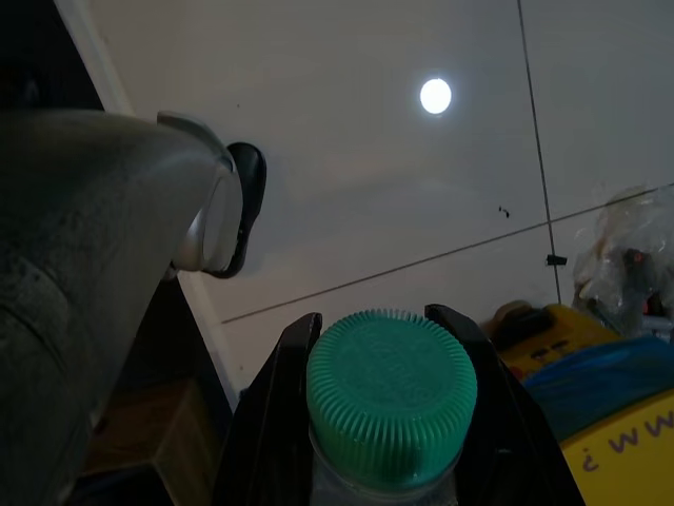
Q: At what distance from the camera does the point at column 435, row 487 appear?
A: Approximately 2.8 inches.
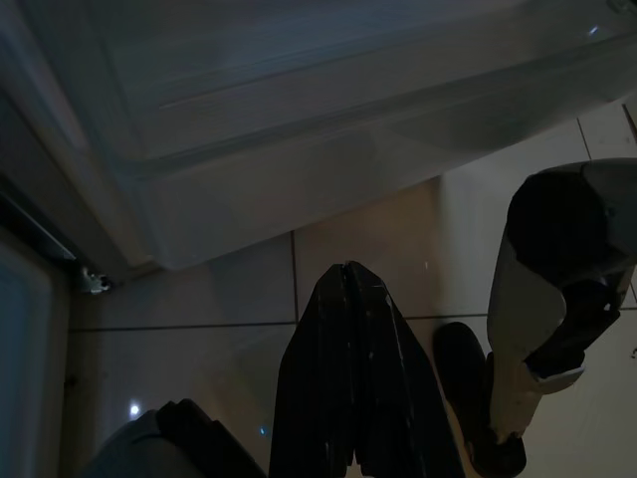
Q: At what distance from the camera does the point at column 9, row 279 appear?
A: Approximately 14.1 inches.
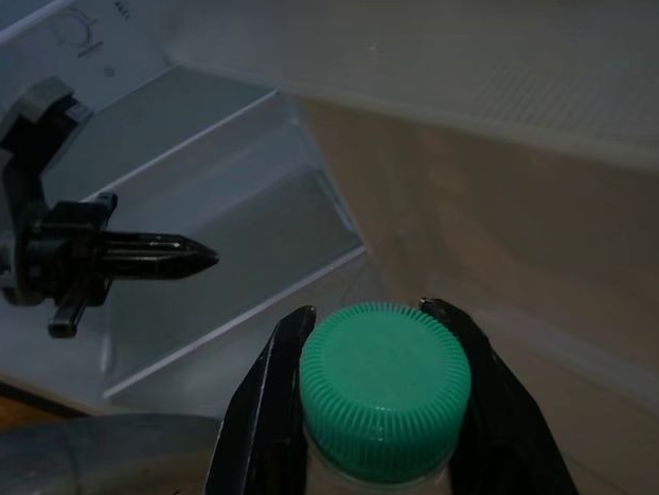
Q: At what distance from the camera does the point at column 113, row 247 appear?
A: Approximately 10.5 inches.
